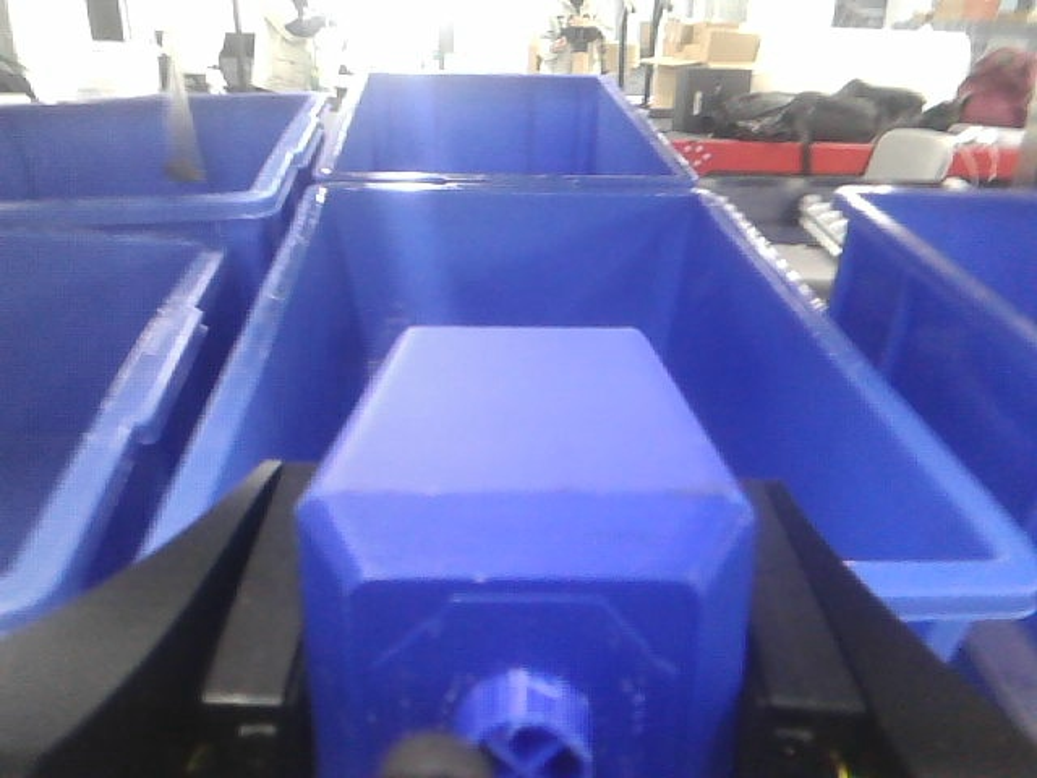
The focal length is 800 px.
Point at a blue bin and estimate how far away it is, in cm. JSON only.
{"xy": [477, 128], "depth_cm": 110.1}
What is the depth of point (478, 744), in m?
0.070
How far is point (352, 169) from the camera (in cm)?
81.7
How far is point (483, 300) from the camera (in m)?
0.722
